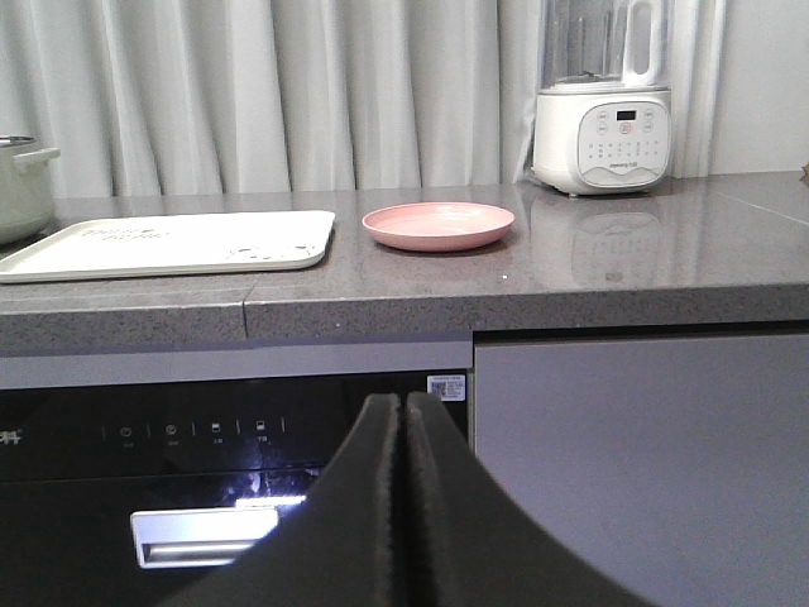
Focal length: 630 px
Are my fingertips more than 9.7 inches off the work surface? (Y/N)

N

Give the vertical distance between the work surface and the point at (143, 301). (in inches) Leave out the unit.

0.0

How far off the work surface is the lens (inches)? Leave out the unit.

8.4

